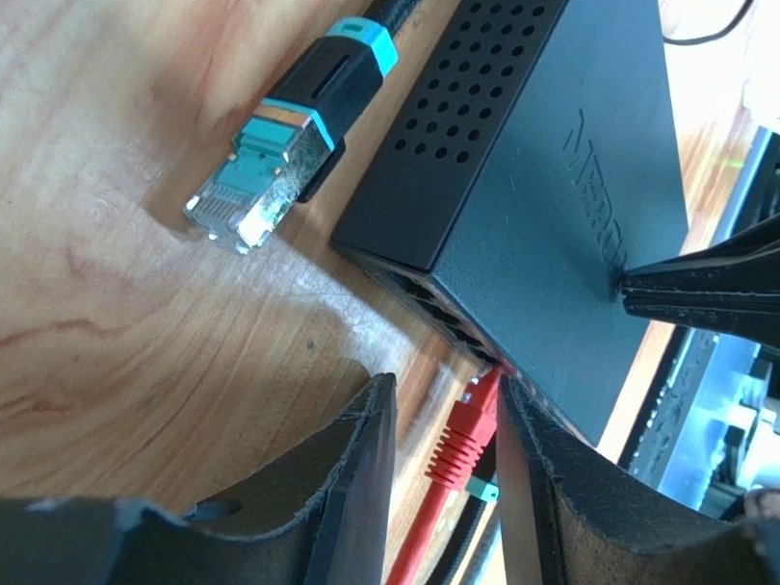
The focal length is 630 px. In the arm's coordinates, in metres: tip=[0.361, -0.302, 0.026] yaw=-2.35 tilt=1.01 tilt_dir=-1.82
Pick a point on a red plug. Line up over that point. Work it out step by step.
Red plug: at (470, 428)
Spot straight below the gripper: (401, 376)
Gap right in the picture ≈ 0.011 m
Gap up in the picture ≈ -0.016 m
Picture right, in the arm's axes = (cos(yaw), sin(yaw)) = (cos(-2.35), sin(-2.35)) = (-0.703, -0.711)
Picture up, in the arm's axes = (-sin(yaw), cos(yaw)) = (0.711, -0.703)
Move = gap right × picture right + gap up × picture up = 0.011 × (-0.703, -0.711) + (-0.016) × (0.711, -0.703) = (-0.019, 0.003) m
Target = tip + move = (0.361, -0.302) + (-0.019, 0.003) = (0.342, -0.299) m
Length of the move = √((-0.019)² + 0.003²) = 0.019 m
Lined up before moving (within 0.02 m)? 0.019 < 0.02, so yes
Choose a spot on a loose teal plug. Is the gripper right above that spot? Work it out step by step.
Loose teal plug: at (275, 158)
Spot straight below the gripper: (401, 376)
Gap right in the picture ≈ -0.041 m
Gap up in the picture ≈ 0.062 m
Picture right, in the arm's axes = (cos(yaw), sin(yaw)) = (cos(-2.35), sin(-2.35)) = (-0.703, -0.711)
Picture up, in the arm's axes = (-sin(yaw), cos(yaw)) = (0.711, -0.703)
Move = gap right × picture right + gap up × picture up = -0.041 × (-0.703, -0.711) + 0.062 × (0.711, -0.703) = (0.073, -0.014) m
Target = tip + move = (0.361, -0.302) + (0.073, -0.014) = (0.434, -0.316) m
Length of the move = √(0.073² + (-0.014)²) = 0.074 m
Lined up (within 0.02 m)? 0.074 ≥ 0.02, so no
